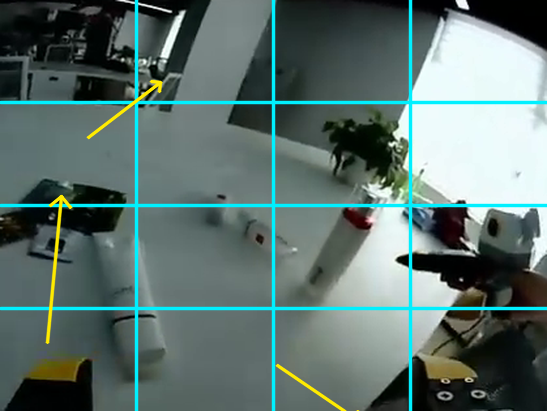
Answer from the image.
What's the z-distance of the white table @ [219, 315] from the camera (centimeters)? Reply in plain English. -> 27.6 cm.
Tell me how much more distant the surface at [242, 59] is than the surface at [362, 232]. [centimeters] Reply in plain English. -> Around 246.7 cm deeper.
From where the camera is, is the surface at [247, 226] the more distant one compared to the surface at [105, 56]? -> no
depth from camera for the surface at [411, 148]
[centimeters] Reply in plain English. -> 239.3 cm from the camera.
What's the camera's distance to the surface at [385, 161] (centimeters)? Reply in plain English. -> Its depth is about 98.9 cm.
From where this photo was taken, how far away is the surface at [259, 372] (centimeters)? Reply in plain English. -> It's about 22.9 cm away.
